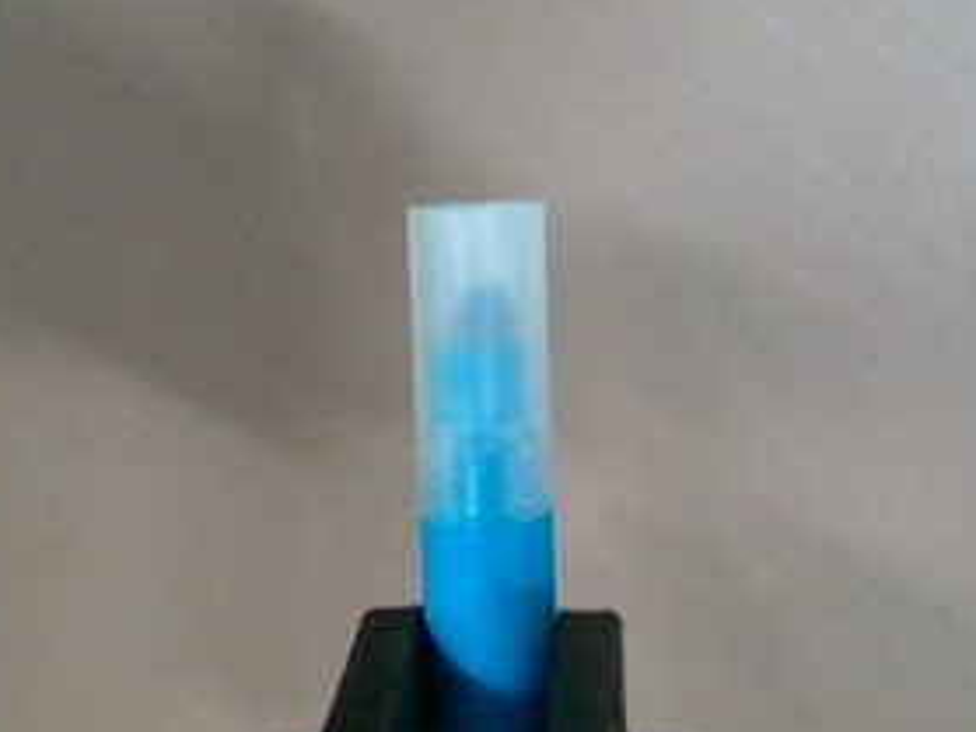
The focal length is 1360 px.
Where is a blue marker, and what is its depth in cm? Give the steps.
Pixel: (474, 253)
Edges: (429, 616), (555, 612)
Apparent size = sqrt((555 - 429)^2 + (616 - 612)^2) = 126 px
Physical size ≈ 1.4 cm
Distance = focal length * physical size / apparent size = 1360 * 1.4 / 126 = 15.1 cm
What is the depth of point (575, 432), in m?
0.226
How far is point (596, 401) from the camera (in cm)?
22.4
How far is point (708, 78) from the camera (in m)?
0.209
